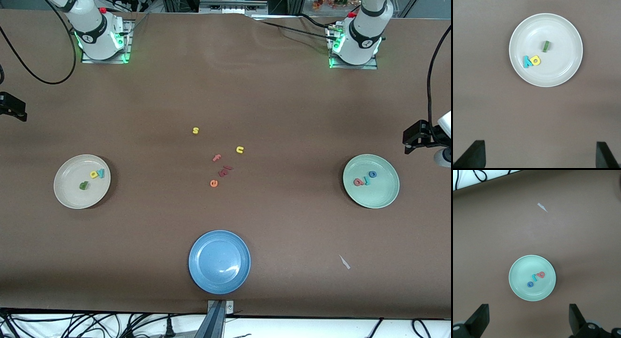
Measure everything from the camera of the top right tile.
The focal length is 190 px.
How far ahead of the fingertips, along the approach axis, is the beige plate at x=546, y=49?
37.4 centimeters
